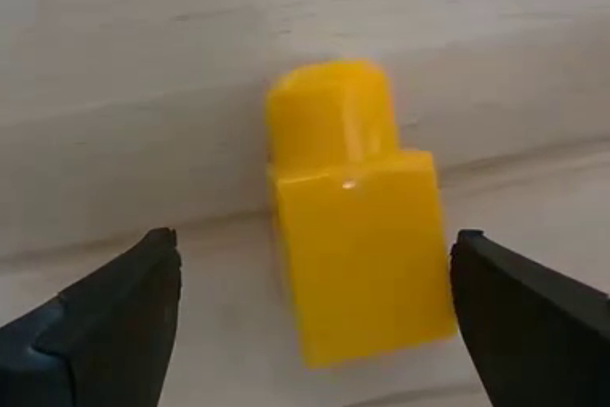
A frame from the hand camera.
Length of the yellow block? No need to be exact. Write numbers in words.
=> Six centimetres
